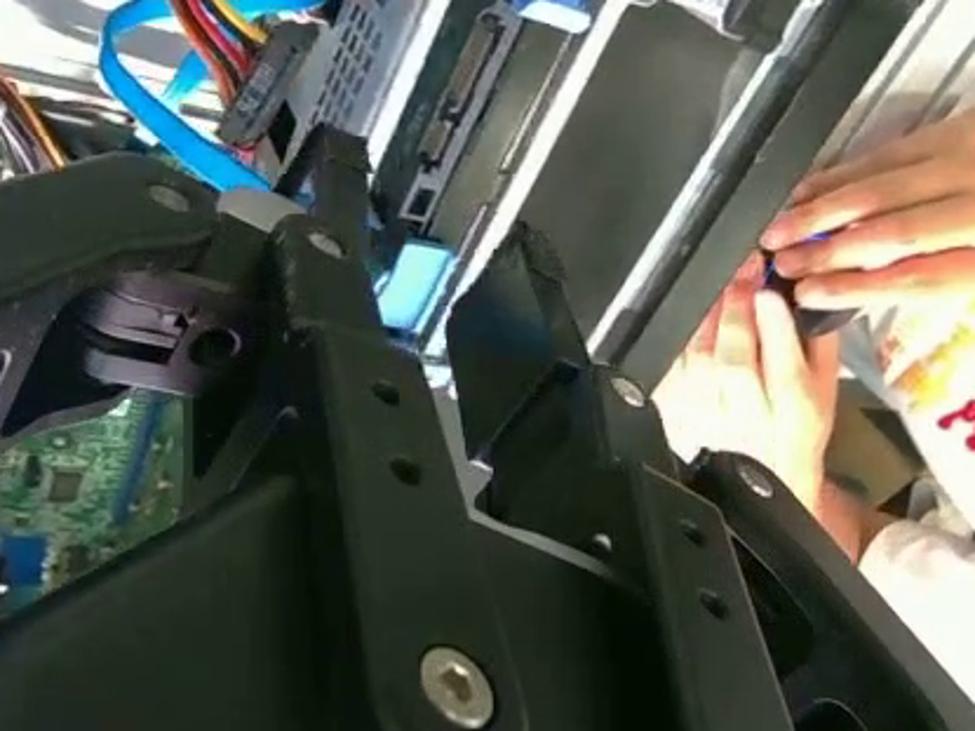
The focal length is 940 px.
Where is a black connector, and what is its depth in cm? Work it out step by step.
Location: (292, 41)
Edges: (234, 144), (301, 25)
Size in the image = √((301 - 234)² + (144 - 25)²) = 137 px
Actual size ≈ 2.5 cm
Distance from the camera = focal length × actual size / size in the image = 940 × 2.5 / 137 = 17.2 cm
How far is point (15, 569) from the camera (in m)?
0.451
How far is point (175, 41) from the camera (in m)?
0.347
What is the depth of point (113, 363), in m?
0.106
